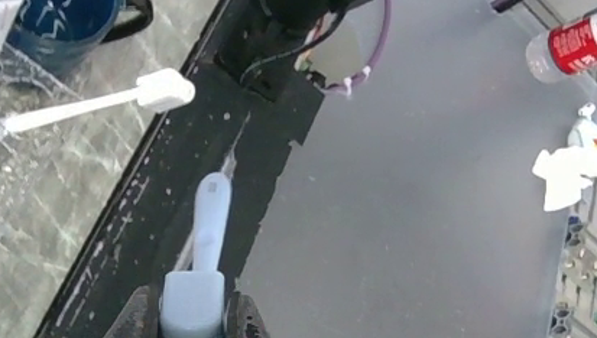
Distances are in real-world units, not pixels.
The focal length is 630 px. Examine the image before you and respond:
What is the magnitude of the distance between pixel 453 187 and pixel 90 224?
1.341 feet

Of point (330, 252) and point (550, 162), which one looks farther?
point (550, 162)

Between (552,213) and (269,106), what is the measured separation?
420 mm

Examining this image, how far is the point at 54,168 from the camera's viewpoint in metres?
0.45

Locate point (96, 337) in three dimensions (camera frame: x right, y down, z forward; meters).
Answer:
(-0.145, 0.121, 0.427)

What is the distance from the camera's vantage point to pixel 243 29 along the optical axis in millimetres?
576

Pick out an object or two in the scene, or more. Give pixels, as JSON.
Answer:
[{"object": "pale toothbrush", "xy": [210, 221]}, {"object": "white toothbrush", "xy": [78, 104]}]

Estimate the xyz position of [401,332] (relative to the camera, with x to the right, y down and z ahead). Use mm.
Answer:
(97, 157, 598)

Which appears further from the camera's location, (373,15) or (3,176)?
(373,15)

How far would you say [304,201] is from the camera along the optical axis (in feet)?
1.88

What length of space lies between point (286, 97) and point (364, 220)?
0.14 meters

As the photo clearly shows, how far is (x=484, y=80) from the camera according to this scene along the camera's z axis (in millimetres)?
792

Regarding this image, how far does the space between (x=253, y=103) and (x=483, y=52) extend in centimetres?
36.2

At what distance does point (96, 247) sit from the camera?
0.45 meters

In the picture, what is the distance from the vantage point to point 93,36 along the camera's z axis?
1.311 ft

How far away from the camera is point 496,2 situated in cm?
84.3

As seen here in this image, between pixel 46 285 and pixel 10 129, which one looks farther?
pixel 46 285

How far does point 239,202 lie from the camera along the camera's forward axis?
52.8 cm
